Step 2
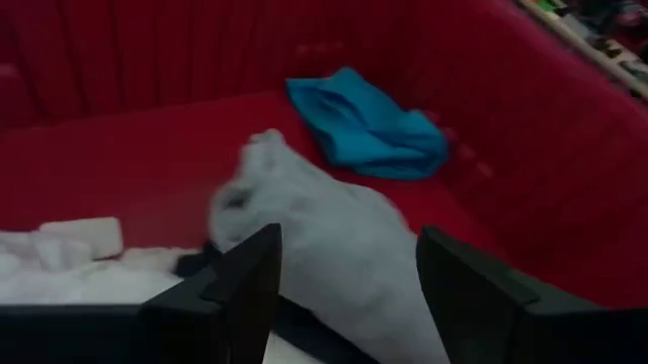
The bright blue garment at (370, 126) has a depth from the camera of 15.1 in.
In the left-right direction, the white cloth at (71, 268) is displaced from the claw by 6.2 in to the left.
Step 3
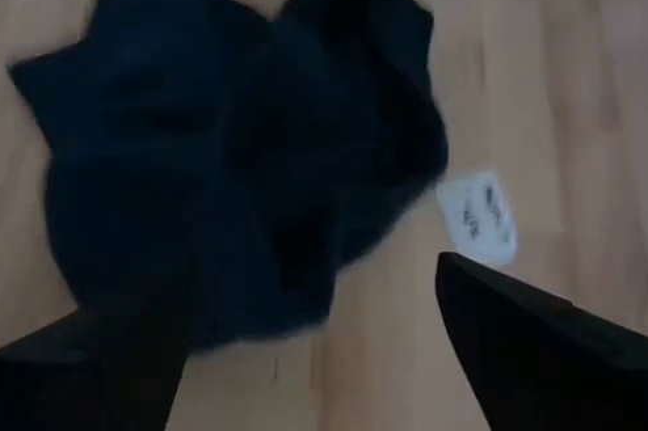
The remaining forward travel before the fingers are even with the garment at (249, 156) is 4.6 in.
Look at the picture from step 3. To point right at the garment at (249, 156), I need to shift 1.2 in to the left and 0.0 in up.
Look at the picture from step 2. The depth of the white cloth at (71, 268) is 7.4 in.
